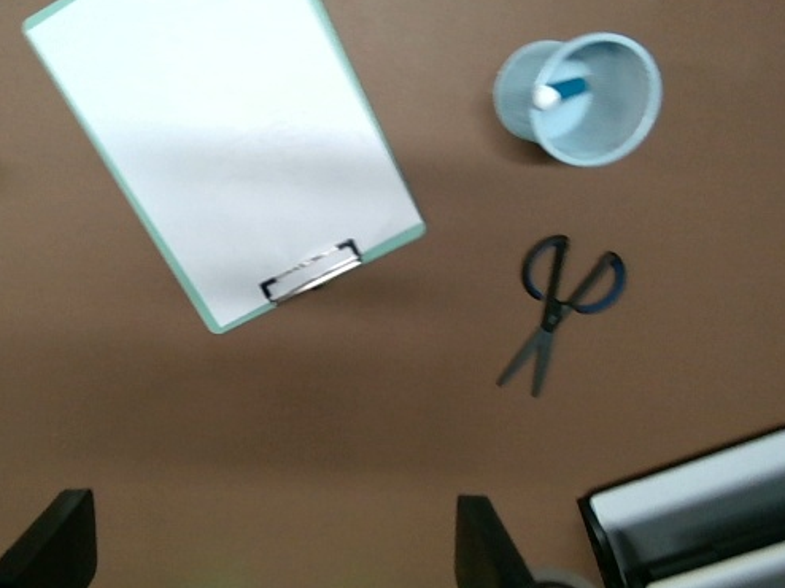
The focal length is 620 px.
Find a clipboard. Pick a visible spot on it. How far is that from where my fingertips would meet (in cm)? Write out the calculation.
Where the fingertips would meet: pixel (281, 509), depth ≈ 16.4 cm
Clipboard: pixel (196, 59), depth ≈ 50.4 cm
Ahead = object depth - fingertip depth = 50.4 - 16.4 = 34.0 cm
Right of the fingertips ≈ -9.2 cm
Down from the fingertips ≈ -24.6 cm
Distance = sqrt(ahead^2 + right^2 + down^2) = sqrt(34.0^2 + (-9.2)^2 + (-24.6)^2) = 43.0 cm
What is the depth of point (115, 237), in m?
0.56
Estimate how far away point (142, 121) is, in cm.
52.0
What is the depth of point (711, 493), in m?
0.63
